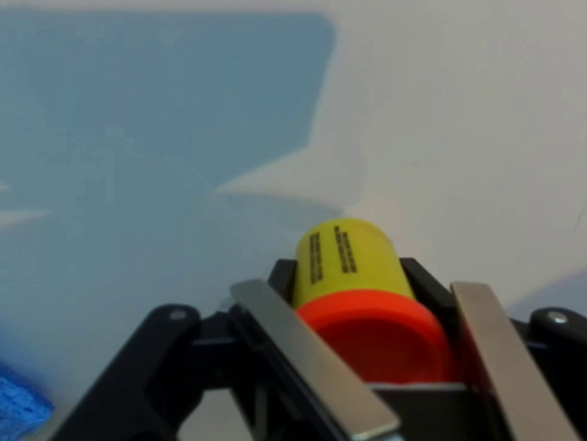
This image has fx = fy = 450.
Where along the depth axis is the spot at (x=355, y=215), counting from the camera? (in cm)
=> 18.9 cm
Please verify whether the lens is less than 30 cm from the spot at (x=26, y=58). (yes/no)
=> yes
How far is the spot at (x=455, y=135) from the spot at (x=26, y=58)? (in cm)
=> 15.3 cm
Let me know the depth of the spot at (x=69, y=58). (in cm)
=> 14.2 cm
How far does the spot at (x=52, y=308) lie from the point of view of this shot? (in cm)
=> 19.3 cm
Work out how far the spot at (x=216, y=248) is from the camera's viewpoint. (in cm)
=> 18.8 cm
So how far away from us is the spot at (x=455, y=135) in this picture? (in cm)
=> 17.6 cm
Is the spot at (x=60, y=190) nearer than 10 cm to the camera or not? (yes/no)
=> no
